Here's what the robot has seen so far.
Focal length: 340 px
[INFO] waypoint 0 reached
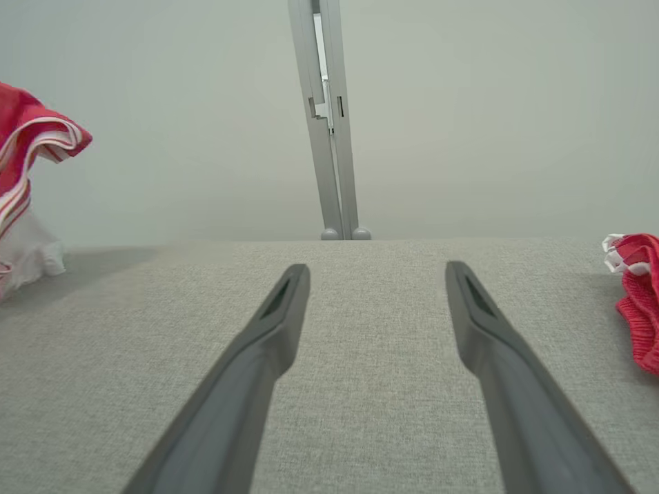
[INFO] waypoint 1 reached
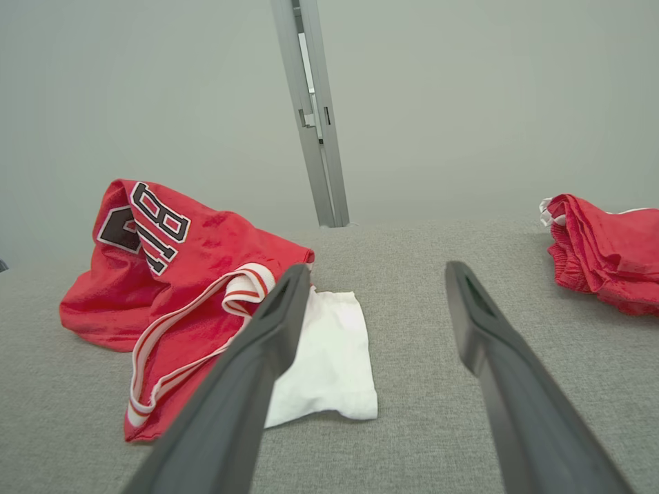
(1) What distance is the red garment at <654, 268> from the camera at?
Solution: 22.7 centimeters
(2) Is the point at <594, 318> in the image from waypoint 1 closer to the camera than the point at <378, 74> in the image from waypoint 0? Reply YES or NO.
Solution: YES
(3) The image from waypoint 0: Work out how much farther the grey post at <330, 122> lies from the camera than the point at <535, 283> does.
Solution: 34.0 centimeters
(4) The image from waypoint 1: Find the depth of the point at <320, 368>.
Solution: 24.1 centimeters
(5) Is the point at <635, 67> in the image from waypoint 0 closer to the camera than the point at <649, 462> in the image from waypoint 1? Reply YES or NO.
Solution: NO
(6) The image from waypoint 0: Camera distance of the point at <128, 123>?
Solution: 71.7 centimeters
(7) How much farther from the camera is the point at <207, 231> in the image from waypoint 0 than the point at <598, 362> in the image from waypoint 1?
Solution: 59.4 centimeters
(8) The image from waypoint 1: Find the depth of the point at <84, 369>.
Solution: 30.5 centimeters
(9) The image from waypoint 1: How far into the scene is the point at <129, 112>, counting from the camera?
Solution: 76.8 centimeters
